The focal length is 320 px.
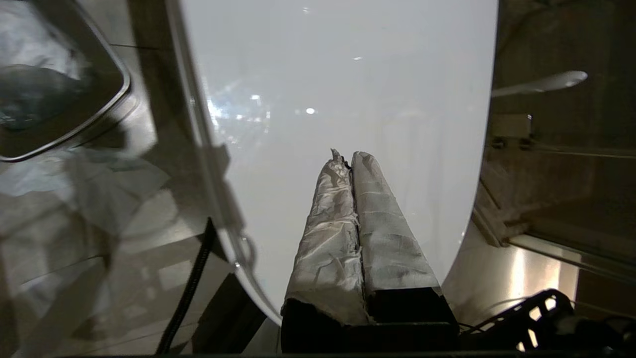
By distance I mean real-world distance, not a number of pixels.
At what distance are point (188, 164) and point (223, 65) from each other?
477 millimetres

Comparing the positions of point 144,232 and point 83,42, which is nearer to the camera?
point 83,42

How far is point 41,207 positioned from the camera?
1.966 ft

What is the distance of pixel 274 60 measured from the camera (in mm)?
309

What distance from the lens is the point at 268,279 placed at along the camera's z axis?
34.3cm

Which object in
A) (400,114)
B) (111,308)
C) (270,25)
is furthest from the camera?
(111,308)

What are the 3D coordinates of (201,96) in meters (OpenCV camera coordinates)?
(-0.106, -0.078, 0.288)

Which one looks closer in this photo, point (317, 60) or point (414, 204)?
point (317, 60)

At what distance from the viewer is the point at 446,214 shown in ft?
1.51

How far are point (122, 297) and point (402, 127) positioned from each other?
2.212 ft

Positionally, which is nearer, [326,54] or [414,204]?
[326,54]

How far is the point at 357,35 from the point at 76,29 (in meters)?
0.32

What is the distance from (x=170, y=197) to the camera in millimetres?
702

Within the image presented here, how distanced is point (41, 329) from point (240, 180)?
635 millimetres

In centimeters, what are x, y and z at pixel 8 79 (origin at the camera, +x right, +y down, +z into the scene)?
(-38.5, -12.9, 39.2)

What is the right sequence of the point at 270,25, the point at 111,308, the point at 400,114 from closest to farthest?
the point at 270,25
the point at 400,114
the point at 111,308

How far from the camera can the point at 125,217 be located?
0.67m

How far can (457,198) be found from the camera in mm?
468

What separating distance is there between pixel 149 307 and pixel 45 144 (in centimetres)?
46.7

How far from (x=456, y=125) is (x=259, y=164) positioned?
281 millimetres

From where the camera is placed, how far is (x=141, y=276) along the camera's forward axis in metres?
0.70

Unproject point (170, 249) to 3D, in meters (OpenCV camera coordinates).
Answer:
(-0.334, 0.147, 0.714)

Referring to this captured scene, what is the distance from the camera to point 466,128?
0.45 metres
